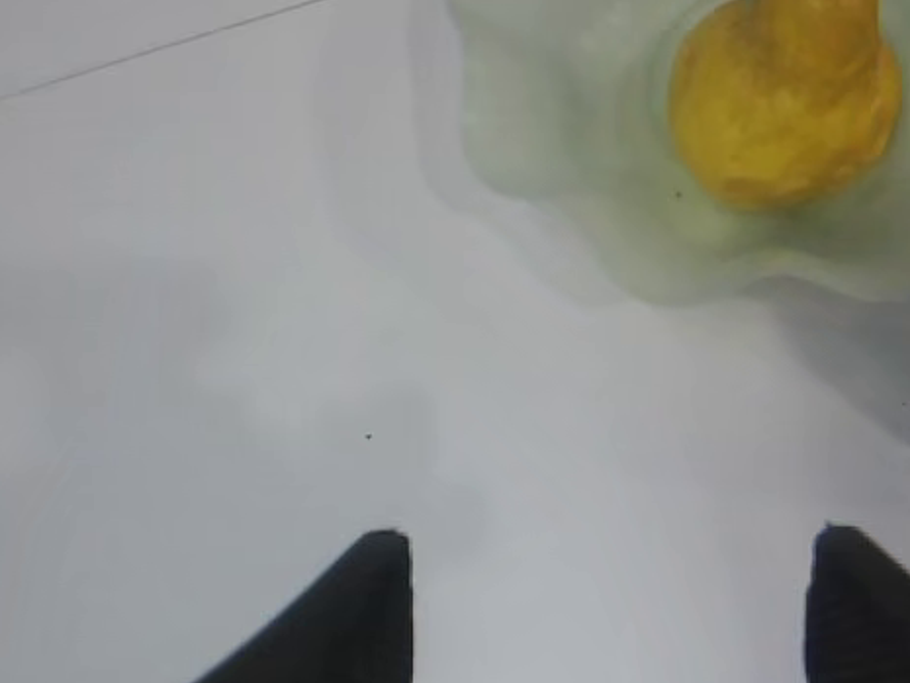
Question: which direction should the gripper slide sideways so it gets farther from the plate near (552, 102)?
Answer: Right.

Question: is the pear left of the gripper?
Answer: No.

